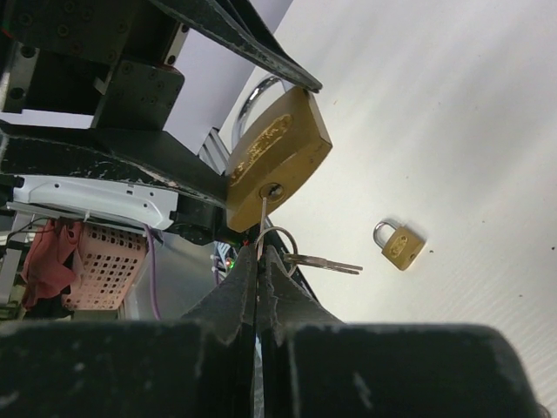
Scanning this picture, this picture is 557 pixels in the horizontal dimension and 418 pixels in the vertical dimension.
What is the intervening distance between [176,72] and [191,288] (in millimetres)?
585

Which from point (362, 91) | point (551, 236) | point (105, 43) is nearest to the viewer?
point (105, 43)

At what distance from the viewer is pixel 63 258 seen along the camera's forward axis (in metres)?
0.824

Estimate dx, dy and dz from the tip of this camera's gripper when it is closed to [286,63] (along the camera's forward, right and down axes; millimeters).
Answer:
(29, 12, -86)

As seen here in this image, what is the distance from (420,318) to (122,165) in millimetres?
315

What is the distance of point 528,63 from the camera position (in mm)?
357

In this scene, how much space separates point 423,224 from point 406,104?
0.497 ft

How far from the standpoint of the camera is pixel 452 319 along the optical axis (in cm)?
35.1

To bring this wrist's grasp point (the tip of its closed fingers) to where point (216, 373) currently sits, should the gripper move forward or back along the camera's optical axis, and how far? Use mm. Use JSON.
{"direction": "back", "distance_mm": 106}

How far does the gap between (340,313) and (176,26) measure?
1.173 feet

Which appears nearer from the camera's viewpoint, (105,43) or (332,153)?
(105,43)

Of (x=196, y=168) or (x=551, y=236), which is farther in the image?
(x=551, y=236)

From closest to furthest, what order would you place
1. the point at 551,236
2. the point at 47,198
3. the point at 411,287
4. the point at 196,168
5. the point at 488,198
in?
1. the point at 196,168
2. the point at 551,236
3. the point at 488,198
4. the point at 411,287
5. the point at 47,198

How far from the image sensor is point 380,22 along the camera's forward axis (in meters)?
0.520

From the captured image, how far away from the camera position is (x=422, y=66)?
448 millimetres

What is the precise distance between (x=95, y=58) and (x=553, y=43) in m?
0.381

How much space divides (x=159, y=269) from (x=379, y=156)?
0.621m

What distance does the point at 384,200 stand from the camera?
0.442 meters

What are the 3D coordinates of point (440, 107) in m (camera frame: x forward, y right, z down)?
(0.416, 0.176, -0.110)

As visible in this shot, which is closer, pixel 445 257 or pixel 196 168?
pixel 196 168

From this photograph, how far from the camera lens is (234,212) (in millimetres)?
190

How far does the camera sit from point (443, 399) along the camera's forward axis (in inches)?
1.21

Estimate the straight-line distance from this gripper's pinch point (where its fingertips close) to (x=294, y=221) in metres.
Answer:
0.408

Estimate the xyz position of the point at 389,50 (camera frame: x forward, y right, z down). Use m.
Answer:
(0.495, 0.144, -0.206)

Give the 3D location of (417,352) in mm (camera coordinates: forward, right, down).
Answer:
(33, 12, 12)

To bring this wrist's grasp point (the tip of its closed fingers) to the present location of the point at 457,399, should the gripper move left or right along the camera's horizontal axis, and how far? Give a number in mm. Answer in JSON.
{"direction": "right", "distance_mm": 22}

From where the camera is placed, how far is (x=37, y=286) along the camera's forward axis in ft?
2.801
